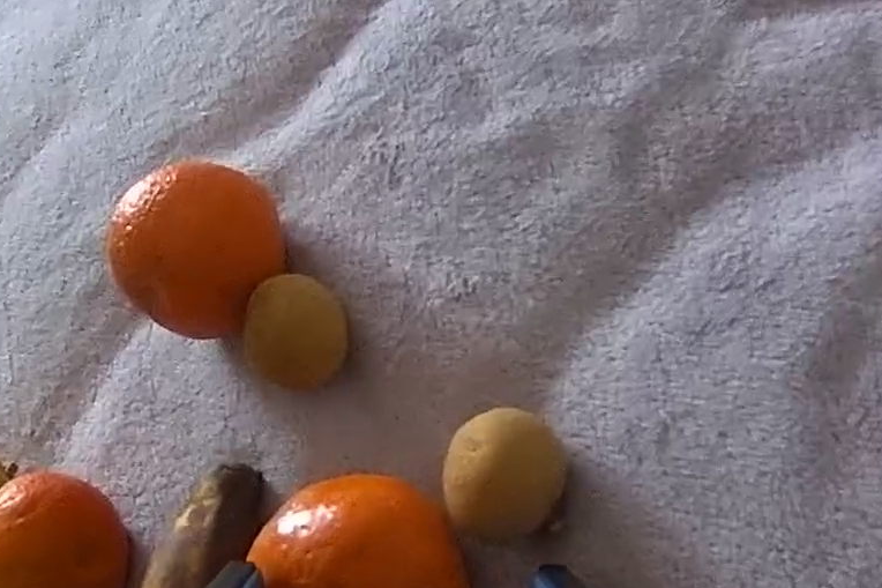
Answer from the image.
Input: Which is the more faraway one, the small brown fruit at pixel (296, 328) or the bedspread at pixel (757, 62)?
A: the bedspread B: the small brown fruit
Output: B
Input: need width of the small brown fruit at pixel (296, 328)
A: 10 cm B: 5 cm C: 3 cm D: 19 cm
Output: C
